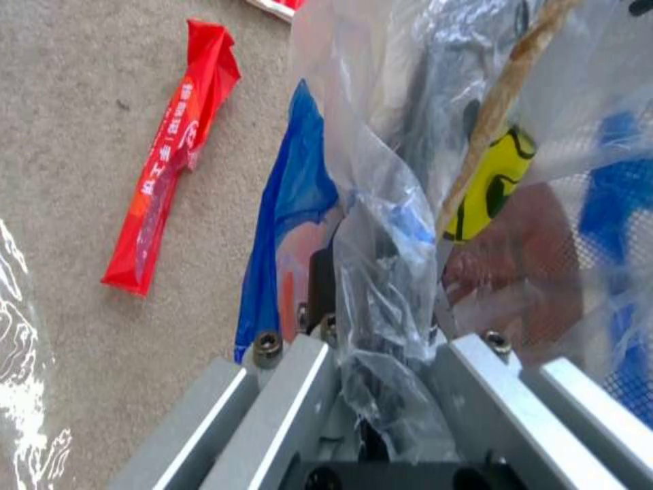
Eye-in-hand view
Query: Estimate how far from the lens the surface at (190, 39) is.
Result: It's 0.361 m away.
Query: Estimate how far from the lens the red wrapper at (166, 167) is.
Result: It's 0.337 m away.
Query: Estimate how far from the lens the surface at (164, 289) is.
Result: It's 0.351 m away.
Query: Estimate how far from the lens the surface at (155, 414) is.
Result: It's 0.335 m away.
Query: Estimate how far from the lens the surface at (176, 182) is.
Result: It's 0.359 m away.
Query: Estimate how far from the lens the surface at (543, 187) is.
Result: It's 0.197 m away.
